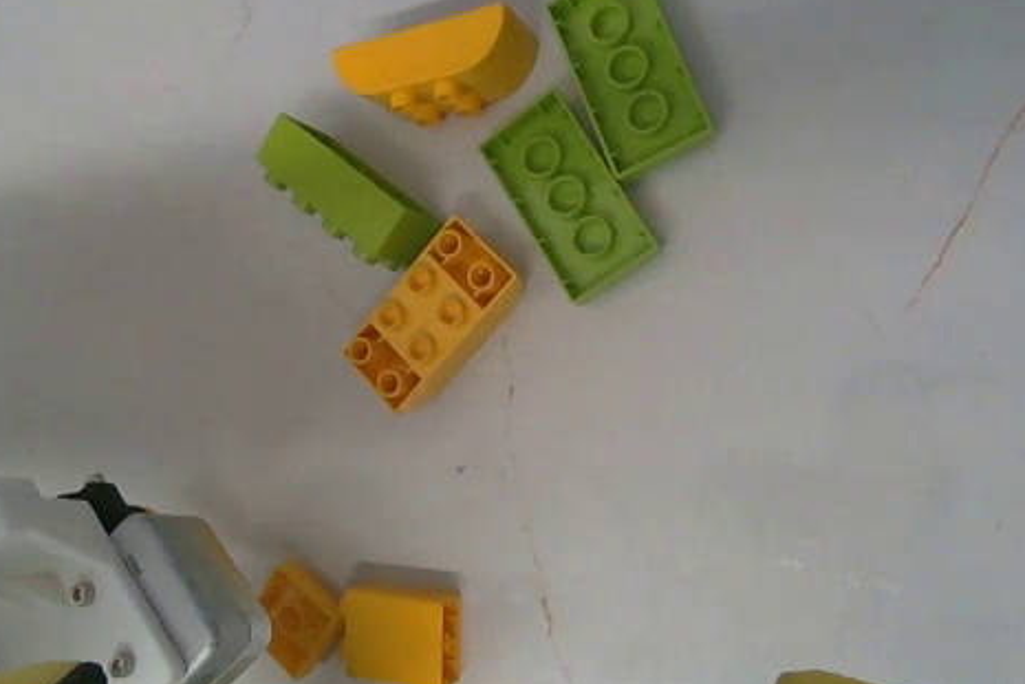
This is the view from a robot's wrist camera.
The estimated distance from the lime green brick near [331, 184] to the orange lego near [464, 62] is 5.9 cm.
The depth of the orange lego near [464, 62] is 27.1 cm.
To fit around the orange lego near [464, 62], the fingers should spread 2.8 cm.
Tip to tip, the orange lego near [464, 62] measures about 6.1 cm.
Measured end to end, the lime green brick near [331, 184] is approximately 6.8 cm.
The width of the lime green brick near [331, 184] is 2.4 cm.
